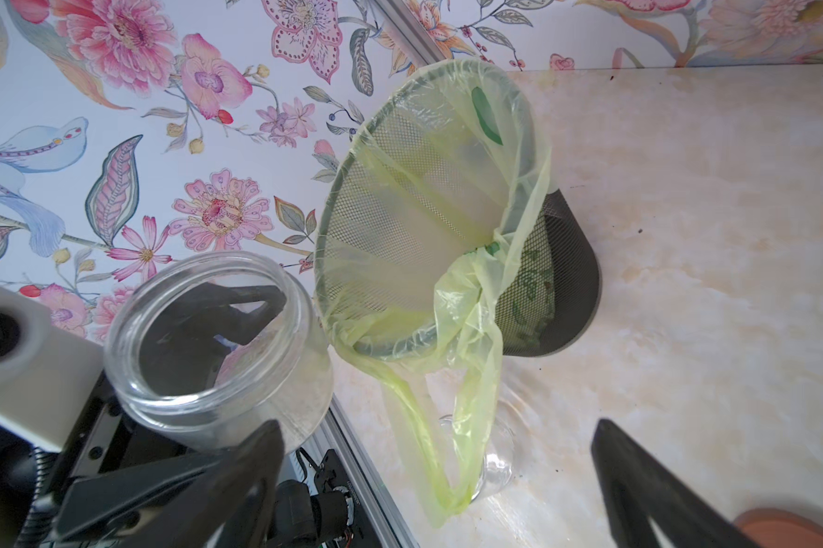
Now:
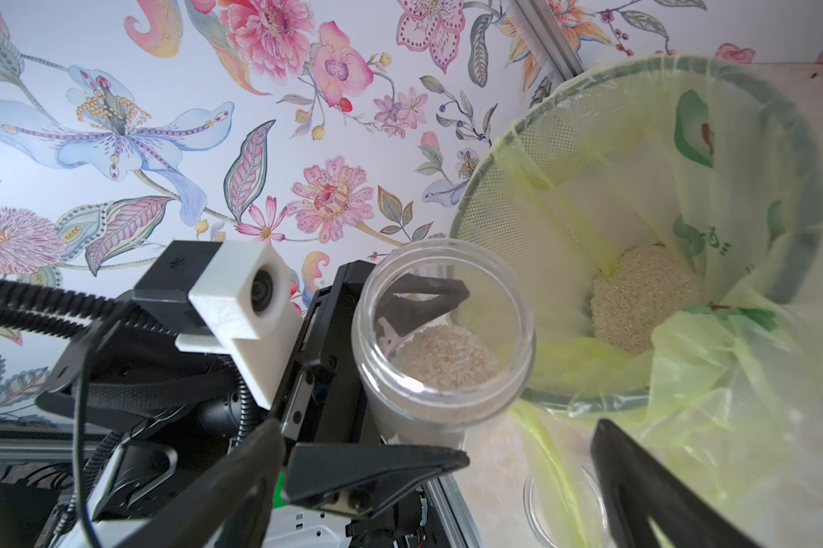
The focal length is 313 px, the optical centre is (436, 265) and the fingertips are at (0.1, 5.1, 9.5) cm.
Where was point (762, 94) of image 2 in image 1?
[504, 86]
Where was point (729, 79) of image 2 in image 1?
[489, 76]
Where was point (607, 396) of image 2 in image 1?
[415, 333]
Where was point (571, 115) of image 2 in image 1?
[409, 114]
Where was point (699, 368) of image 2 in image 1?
[463, 293]
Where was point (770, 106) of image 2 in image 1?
[508, 93]
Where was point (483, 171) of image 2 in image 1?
[345, 168]
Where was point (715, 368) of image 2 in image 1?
[473, 290]
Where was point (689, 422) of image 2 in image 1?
[466, 337]
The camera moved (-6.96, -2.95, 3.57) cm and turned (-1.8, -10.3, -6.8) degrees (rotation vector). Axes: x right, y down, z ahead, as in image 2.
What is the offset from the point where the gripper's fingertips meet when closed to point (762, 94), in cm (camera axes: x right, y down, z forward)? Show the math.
In image 1: (504, 86)
Lens distortion: small
Corrected for the turn = (504, 86) rotated by (1.8, 10.3, 6.8) degrees = (592, 74)
Disparity in x = 592 - 762 = -170 px
Pixels from centre = 592 - 436 = 156 px
Depth = (focal length * move right - pixels from centre * move ahead) / disparity = (313 * (-6.96) - 156 * 3.57) / (-170) = (-2178.48 - 556.92) / (-170) = -2735.4 / (-170) = 16.1 cm
Right of the camera: about 16.8 cm
Down from the camera: about -8.2 cm
Offset = (right, down, depth) - fingertips = (16.8, -8.2, 16.1) - (0.1, 5.1, 9.5) = (16.7, -13.3, 6.6) cm
Is that point where the fingertips would close? no
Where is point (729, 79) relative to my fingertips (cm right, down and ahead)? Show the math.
In image 1: (489, 76)
Lens distortion: small
Corrected for the turn = (489, 76) rotated by (1.8, 10.3, 6.8) degrees = (576, 63)
Disparity in x = 576 - 729 = -153 px
Pixels from centre = 576 - 436 = 140 px
Depth = (focal length * move right - pixels from centre * move ahead) / disparity = (313 * (-6.96) - 140 * 3.57) / (-153) = (-2178.48 - 499.8) / (-153) = -2678.28 / (-153) = 17.5 cm
Right of the camera: about 16.4 cm
Down from the camera: about -9.7 cm
Offset = (right, down, depth) - fingertips = (16.4, -9.7, 17.5) - (0.1, 5.1, 9.5) = (16.3, -14.8, 8.0) cm
Is that point where the fingertips would close? no
